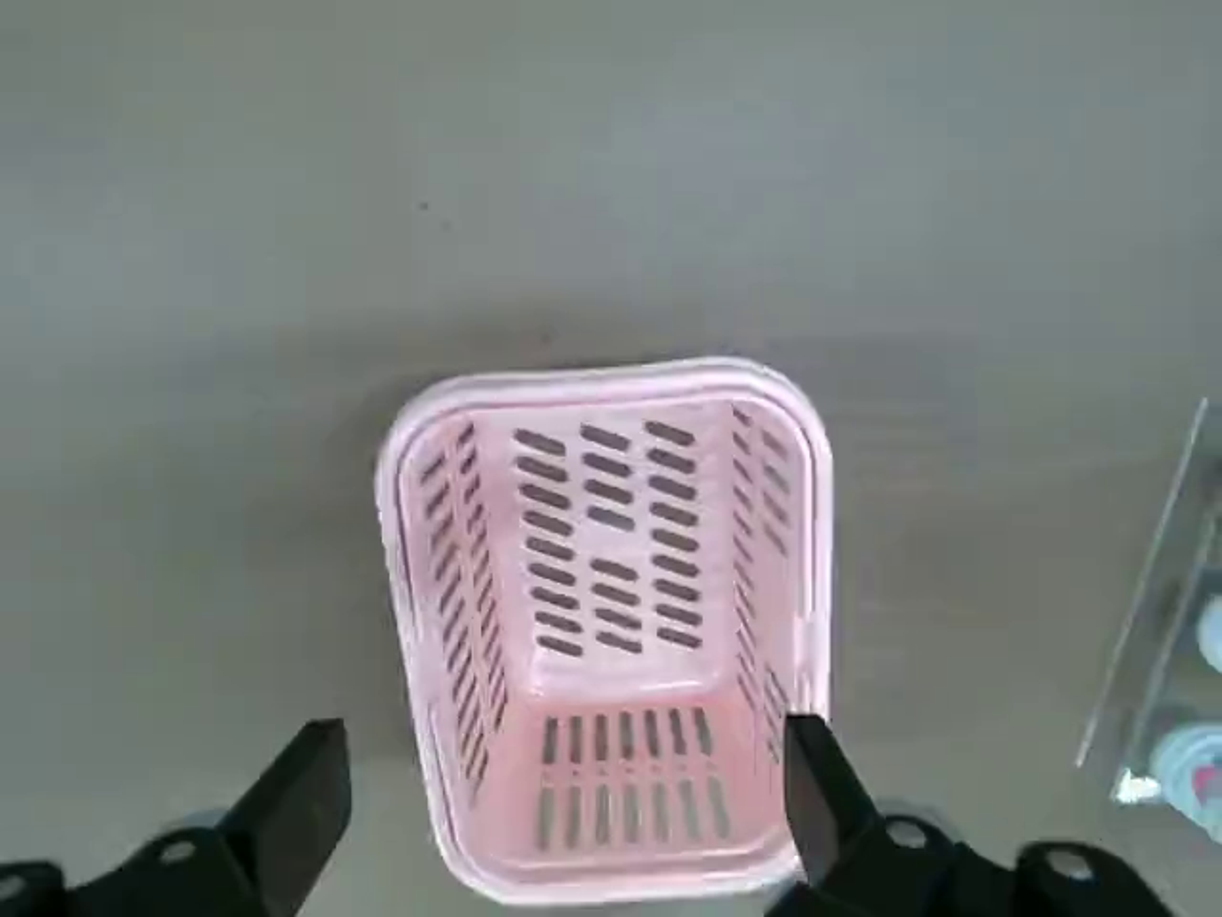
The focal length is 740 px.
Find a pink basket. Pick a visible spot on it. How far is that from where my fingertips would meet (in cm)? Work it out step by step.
Where the fingertips would meet: at (572, 721), depth ≈ 15.6 cm
Pink basket: at (608, 535), depth ≈ 49.0 cm
Forward = object depth - fingertip depth = 49.0 - 15.6 = 33.4 cm
Right of the fingertips ≈ 0.5 cm
Down from the fingertips ≈ -0.6 cm
Straight-line distance = sqrt(forward^2 + right^2 + down^2) = sqrt(33.4^2 + 0.5^2 + (-0.6)^2) = 33.4 cm
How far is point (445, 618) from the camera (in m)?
0.376
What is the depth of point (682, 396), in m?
0.310
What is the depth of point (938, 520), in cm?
49.3
